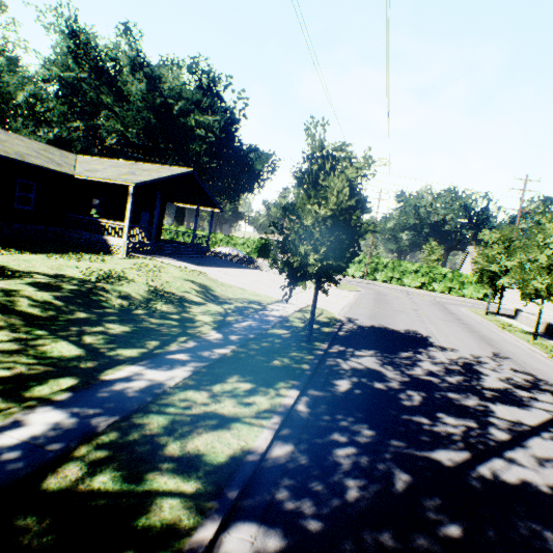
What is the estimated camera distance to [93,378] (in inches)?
240

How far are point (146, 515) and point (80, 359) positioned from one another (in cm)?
449

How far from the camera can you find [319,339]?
428 inches

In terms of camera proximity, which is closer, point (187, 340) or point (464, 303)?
point (187, 340)

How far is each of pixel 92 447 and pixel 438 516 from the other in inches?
172

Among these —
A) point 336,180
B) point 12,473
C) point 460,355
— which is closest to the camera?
point 12,473

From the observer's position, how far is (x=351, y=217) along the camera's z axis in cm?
963

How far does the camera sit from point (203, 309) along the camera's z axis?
12.9 meters

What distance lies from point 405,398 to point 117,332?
23.8 feet

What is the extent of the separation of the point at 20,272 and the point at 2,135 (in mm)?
15326

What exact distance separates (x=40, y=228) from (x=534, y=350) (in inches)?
1093

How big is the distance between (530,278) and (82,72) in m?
76.1

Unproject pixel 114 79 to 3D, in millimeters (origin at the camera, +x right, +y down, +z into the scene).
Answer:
(-29984, -36779, 62935)

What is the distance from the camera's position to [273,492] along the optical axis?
13.5ft

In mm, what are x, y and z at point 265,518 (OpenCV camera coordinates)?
(-113, 2669, 3732)

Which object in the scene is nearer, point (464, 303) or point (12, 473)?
point (12, 473)

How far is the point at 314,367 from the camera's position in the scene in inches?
329

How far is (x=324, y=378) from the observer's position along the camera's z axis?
8.00 m

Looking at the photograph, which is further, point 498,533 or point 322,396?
point 322,396

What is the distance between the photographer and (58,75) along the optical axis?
196 ft

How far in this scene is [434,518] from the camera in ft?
13.2

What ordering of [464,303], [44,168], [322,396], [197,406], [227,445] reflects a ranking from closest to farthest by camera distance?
1. [227,445]
2. [197,406]
3. [322,396]
4. [44,168]
5. [464,303]

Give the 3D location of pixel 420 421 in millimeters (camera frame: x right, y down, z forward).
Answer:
(2859, 2864, 6456)
